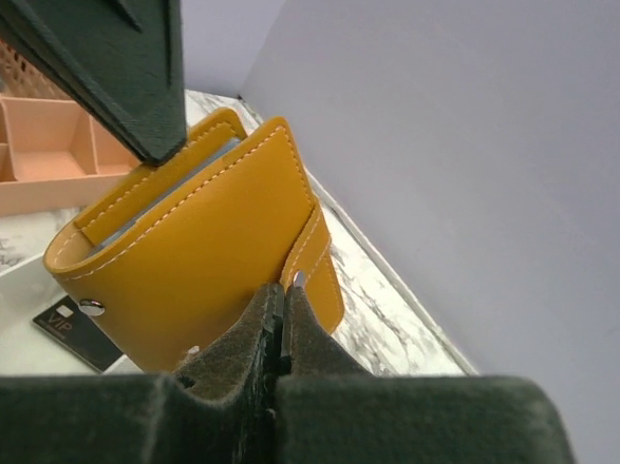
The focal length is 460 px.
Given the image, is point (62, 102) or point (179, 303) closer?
point (179, 303)

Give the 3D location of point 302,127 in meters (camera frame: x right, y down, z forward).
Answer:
(-0.014, -0.198, 0.867)

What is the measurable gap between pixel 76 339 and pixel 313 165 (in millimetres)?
568

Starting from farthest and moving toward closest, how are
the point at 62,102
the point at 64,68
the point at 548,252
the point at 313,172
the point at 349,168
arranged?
the point at 313,172 → the point at 349,168 → the point at 548,252 → the point at 62,102 → the point at 64,68

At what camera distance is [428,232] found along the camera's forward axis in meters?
0.71

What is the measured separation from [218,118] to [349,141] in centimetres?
68.3

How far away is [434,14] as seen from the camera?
0.68 metres

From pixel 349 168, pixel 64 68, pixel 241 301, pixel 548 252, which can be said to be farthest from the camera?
pixel 349 168

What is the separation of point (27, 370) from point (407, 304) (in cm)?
50.6

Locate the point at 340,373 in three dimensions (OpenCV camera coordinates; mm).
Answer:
(5, 24, 77)

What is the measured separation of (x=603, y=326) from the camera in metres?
0.56

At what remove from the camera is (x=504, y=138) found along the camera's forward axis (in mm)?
628

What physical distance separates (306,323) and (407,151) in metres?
0.66

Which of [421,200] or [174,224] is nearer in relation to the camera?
[174,224]

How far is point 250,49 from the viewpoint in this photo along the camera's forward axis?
909mm

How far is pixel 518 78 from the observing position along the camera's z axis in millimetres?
611

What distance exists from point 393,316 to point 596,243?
0.886ft

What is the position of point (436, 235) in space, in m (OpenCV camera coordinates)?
(0.193, 0.006, 0.703)

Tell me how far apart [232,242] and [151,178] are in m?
0.03

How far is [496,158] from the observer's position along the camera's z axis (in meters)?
0.64

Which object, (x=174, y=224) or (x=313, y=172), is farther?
(x=313, y=172)

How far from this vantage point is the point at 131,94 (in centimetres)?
12.1

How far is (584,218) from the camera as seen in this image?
0.57 m
